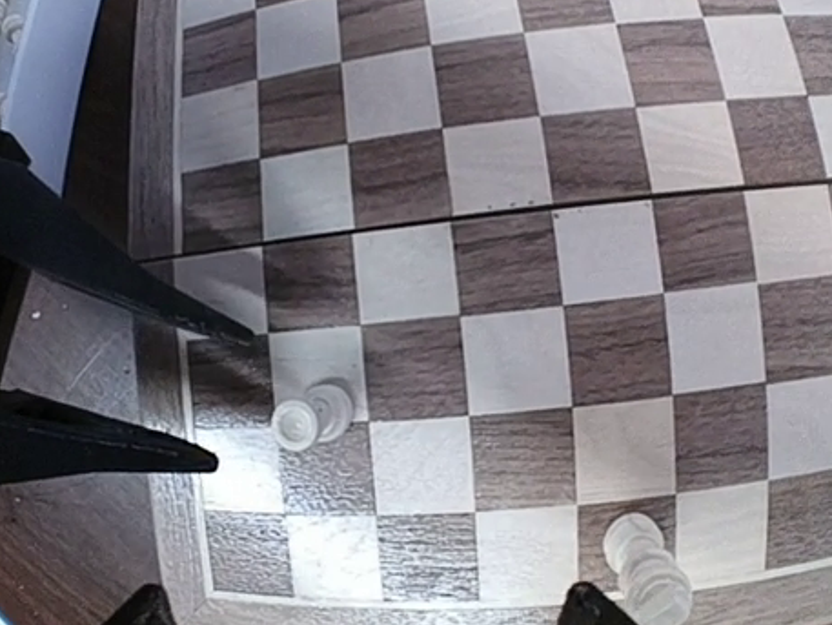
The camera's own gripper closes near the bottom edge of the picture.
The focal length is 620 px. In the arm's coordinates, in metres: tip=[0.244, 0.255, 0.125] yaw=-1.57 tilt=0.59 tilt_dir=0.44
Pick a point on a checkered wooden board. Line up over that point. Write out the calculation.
Checkered wooden board: at (532, 159)
Spot straight below the gripper: (448, 504)
Error right in the image ≈ 0.029 m
Error up in the image ≈ 0.103 m
Image right, in the arm's axes = (cos(yaw), sin(yaw)) = (cos(-1.57), sin(-1.57)) = (0.001, -1.000)
Image up, in the arm's axes = (-sin(yaw), cos(yaw)) = (1.000, 0.001)
Move = error right · image right + error up · image up = 0.029 · (0.001, -1.000) + 0.103 · (1.000, 0.001) = (0.103, -0.029) m
Goal = tip + move = (0.244, 0.255) + (0.103, -0.029) = (0.347, 0.226) m
Distance to move = √(0.103² + (-0.029)²) = 0.107 m
Lined up already (within 0.02 m)? 0.107 ≥ 0.02, so no
